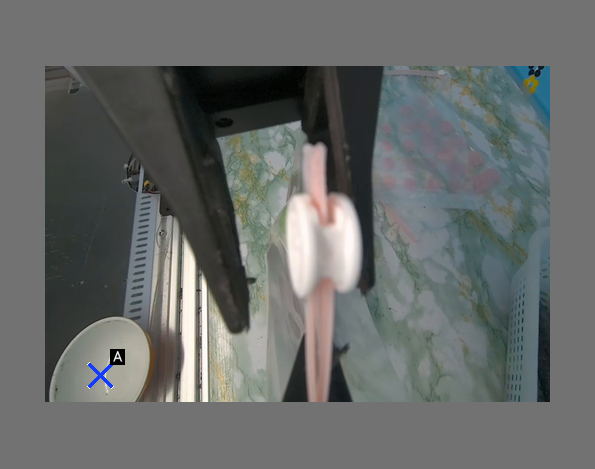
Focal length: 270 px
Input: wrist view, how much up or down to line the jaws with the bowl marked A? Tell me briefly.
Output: 28.3 cm down relative to the gripper axis.
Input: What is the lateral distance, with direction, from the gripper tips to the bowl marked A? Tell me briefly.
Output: Just about 28.8 cm to the left.
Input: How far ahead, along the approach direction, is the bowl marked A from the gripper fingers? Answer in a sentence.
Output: That'd be 16.0 cm.
